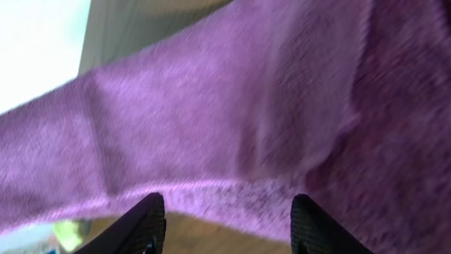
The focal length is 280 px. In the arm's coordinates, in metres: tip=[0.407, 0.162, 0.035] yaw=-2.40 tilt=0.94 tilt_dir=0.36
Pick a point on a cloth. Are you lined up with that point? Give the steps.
Cloth: at (324, 95)
Where the gripper would land if lowered vertically: (300, 187)
Gap right in the picture ≈ 0.007 m
Gap up in the picture ≈ 0.039 m
Picture right, in the arm's axes = (cos(yaw), sin(yaw)) = (cos(-2.40), sin(-2.40)) = (-0.737, -0.675)
Picture up, in the arm's axes = (-sin(yaw), cos(yaw)) = (0.675, -0.737)
Move = gap right × picture right + gap up × picture up = 0.007 × (-0.737, -0.675) + 0.039 × (0.675, -0.737) = (0.021, -0.033) m
Target = tip + move = (0.407, 0.162) + (0.021, -0.033) = (0.428, 0.129) m
Distance to move = √(0.021² + (-0.033)²) = 0.039 m
Lined up (within 0.02 m)? 0.039 ≥ 0.02, so no
